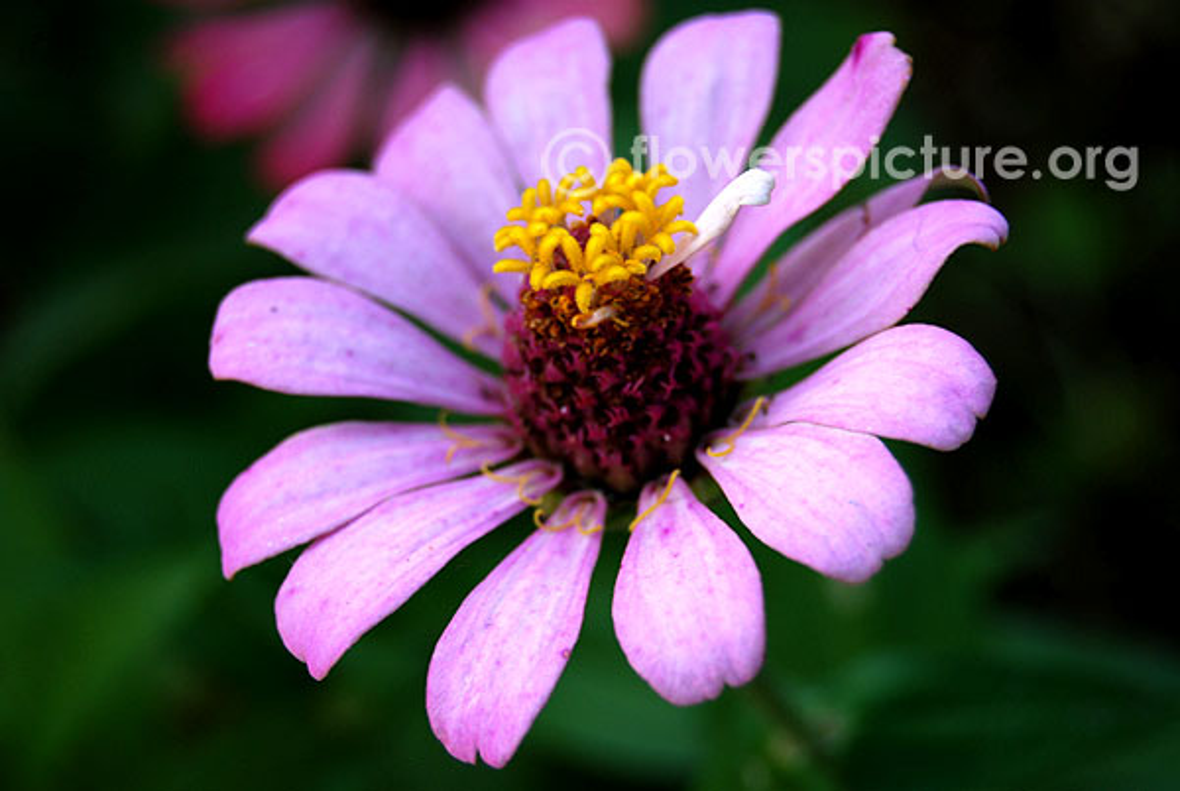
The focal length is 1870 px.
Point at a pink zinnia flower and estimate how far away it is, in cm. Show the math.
Location: (594, 372)
Edges: (223, 561), (972, 201)
Apparent span = sqrt((972 - 223)**2 + (561 - 201)**2) = 831 px
Actual span ~ 5.8 cm
Distance = focal length * actual span / apparent span = 1870 * 5.8 / 831 = 13.1 cm
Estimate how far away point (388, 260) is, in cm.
14.2
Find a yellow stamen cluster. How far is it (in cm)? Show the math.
Location: (608, 231)
Edges: (496, 262), (683, 203)
Apparent span = sqrt((683 - 496)**2 + (262 - 203)**2) = 196 px
Actual span ~ 1.4 cm
Distance = focal length * actual span / apparent span = 1870 * 1.4 / 196 = 13.4 cm
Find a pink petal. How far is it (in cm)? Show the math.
Location: (343, 479)
Edges: (217, 522), (500, 427)
Apparent span = sqrt((500 - 217)**2 + (522 - 427)**2) = 299 px
Actual span ~ 2.1 cm
Distance = focal length * actual span / apparent span = 1870 * 2.1 / 299 = 13.1 cm
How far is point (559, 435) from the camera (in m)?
0.14
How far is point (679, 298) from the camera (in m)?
0.13
